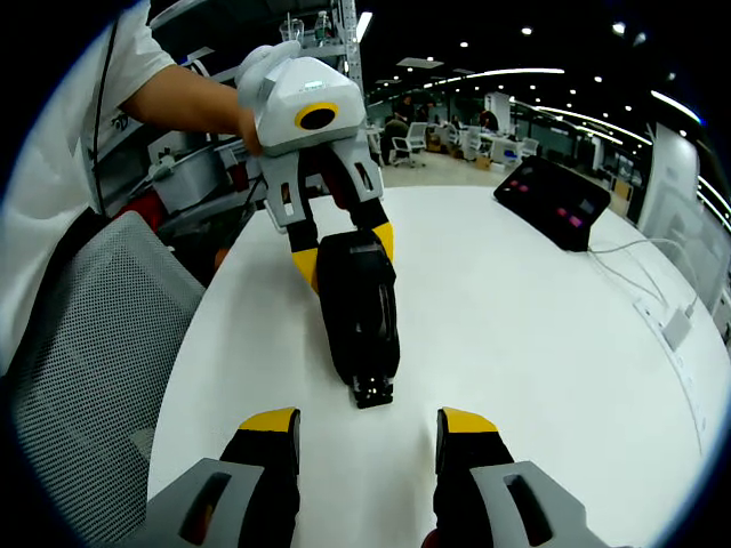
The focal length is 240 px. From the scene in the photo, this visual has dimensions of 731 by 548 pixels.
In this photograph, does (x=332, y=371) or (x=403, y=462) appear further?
(x=332, y=371)

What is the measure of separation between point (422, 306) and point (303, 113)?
0.192 m

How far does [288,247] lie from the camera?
0.347 meters

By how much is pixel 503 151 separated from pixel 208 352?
482.2cm

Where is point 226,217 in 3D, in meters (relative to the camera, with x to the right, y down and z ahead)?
(-1.017, -0.522, 1.472)

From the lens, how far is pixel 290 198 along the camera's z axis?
17.9 centimetres

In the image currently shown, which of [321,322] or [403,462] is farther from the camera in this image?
[321,322]

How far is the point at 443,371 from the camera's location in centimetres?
17.0

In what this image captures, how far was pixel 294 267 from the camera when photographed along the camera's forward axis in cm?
30.2

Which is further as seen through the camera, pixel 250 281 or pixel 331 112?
pixel 250 281

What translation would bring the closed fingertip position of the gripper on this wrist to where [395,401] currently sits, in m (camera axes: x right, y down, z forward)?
(0.015, 0.016, 0.031)

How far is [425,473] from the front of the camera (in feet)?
0.379

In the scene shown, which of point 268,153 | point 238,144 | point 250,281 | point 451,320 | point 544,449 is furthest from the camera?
point 238,144

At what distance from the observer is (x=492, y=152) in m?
3.394

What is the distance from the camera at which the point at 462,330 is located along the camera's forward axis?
7.89 inches

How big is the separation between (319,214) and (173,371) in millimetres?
371

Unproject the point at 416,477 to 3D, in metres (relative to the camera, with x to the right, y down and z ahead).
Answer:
(0.030, 0.115, 0.114)

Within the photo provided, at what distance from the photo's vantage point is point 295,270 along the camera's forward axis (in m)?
0.298

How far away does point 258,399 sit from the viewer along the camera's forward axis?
16.3cm

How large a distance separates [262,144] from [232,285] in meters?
0.201

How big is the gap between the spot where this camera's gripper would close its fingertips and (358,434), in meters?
0.039

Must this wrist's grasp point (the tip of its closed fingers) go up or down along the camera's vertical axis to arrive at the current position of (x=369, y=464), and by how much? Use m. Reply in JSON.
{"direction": "down", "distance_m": 0.048}

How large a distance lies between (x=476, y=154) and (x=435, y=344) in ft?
15.110

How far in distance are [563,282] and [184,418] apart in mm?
432

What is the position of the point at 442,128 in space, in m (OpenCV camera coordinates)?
(1.487, -3.238, 3.895)

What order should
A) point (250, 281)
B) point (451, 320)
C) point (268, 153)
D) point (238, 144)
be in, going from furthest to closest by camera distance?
point (238, 144) → point (250, 281) → point (451, 320) → point (268, 153)

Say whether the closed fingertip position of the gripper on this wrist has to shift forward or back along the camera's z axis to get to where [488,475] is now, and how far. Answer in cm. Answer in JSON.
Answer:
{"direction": "back", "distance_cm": 7.7}
